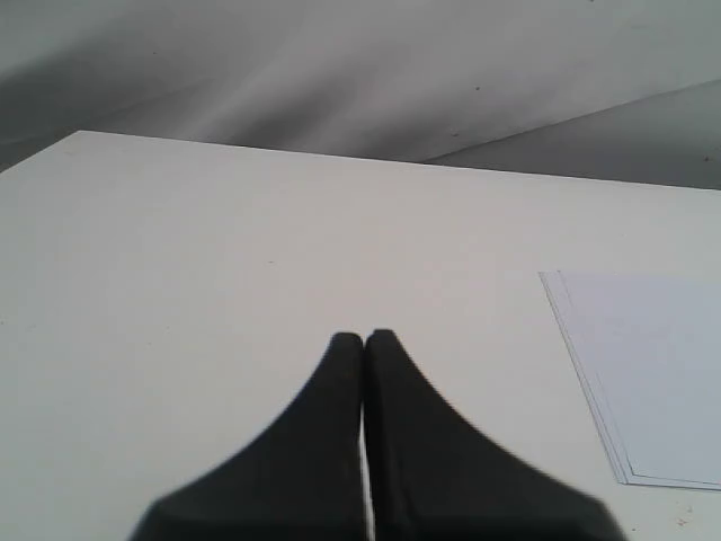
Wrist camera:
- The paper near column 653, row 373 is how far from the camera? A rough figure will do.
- ~388 millimetres.
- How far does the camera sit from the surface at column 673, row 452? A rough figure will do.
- ~332 millimetres.
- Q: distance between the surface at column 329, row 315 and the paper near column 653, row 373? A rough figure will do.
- ~234 millimetres.
